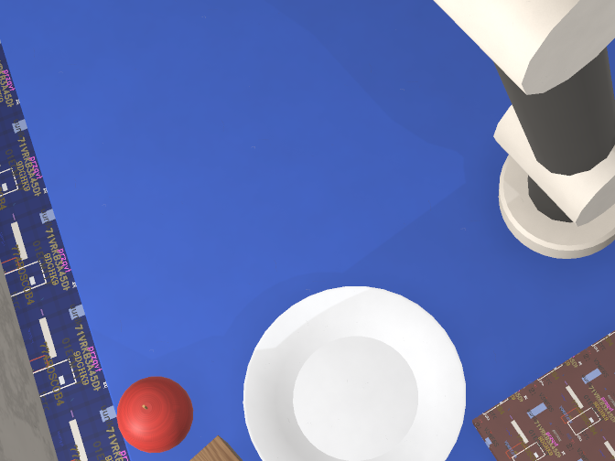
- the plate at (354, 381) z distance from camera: 47 inches
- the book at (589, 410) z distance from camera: 45 inches
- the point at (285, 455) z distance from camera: 46 inches
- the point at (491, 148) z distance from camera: 49 inches
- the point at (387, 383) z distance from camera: 46 inches
